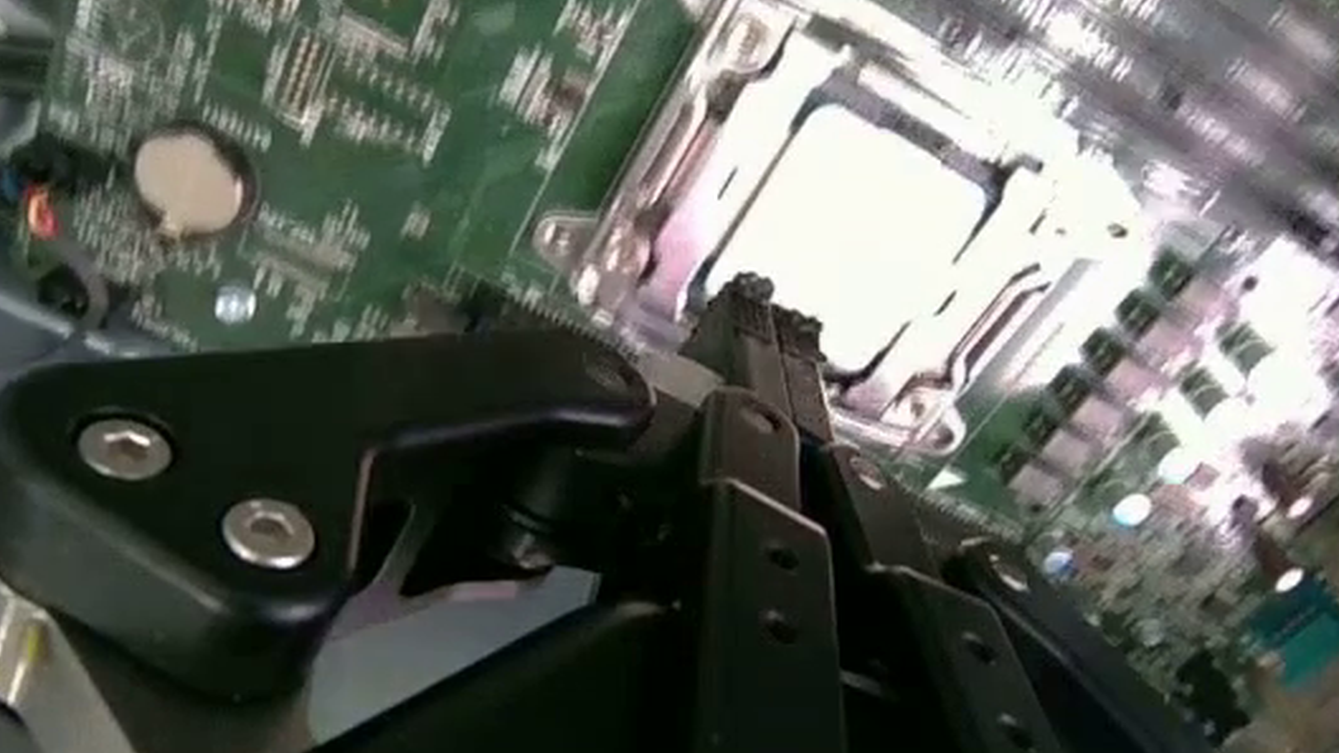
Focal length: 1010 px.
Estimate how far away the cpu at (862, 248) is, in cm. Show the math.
Physical size: about 3.9 cm
Edges: (762, 188), (931, 290)
Apparent size = sqrt((931 - 762)^2 + (290 - 188)^2) = 197 px
Distance = focal length * physical size / apparent size = 1010 * 3.9 / 197 = 20.0 cm
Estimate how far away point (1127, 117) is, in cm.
18.2
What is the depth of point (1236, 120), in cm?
18.2
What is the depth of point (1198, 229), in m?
0.195
